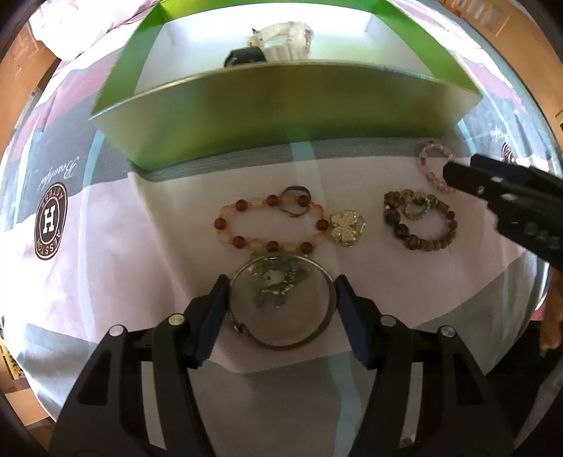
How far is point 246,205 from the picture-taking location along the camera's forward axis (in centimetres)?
13.6

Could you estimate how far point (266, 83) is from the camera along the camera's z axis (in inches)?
3.50

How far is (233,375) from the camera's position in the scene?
0.365 feet

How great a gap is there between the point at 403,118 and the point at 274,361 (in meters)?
0.193

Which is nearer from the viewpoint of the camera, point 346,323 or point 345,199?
point 346,323

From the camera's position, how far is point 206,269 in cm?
12.7

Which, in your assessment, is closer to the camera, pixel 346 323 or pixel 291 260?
pixel 346 323

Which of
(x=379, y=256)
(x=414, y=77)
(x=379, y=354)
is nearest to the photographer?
(x=379, y=354)

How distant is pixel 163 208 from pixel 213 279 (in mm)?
60

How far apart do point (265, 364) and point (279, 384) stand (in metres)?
0.019

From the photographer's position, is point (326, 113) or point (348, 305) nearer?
point (348, 305)

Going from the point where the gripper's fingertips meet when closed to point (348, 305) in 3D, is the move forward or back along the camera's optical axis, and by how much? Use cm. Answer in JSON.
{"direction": "back", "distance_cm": 3.7}

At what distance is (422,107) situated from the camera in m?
0.116

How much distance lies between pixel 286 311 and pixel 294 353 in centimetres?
2.9

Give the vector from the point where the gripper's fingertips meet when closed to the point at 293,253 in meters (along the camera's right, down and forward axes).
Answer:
(0.007, -0.017, 0.000)

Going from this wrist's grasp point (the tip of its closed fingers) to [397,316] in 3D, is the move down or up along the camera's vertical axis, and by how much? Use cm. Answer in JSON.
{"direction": "down", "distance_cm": 3.0}

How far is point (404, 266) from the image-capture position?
5.27 inches

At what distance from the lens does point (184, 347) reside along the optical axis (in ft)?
0.210

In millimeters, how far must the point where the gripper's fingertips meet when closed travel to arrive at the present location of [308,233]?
34

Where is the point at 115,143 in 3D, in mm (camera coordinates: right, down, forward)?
(-100, -48, 96)

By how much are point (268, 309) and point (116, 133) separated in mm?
138

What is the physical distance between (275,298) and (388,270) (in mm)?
79

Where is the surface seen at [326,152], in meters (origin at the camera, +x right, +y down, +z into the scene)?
(0.033, -0.052, 0.149)

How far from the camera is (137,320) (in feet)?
0.373

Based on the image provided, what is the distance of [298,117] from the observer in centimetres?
12.2

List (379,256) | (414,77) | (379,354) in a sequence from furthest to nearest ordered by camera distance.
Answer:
1. (379,256)
2. (414,77)
3. (379,354)

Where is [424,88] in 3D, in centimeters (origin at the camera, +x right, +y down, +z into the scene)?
(9.1, -8.7, 9.5)
